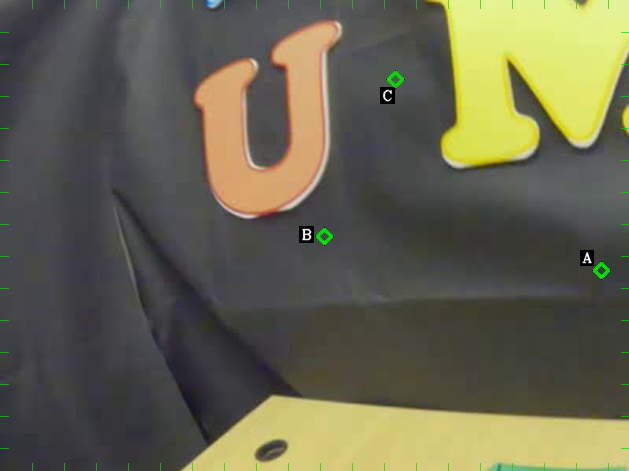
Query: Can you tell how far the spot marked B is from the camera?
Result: ~68cm.
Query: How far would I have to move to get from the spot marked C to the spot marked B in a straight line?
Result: ~24cm.
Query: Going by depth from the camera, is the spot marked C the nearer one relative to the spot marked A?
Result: Nope.
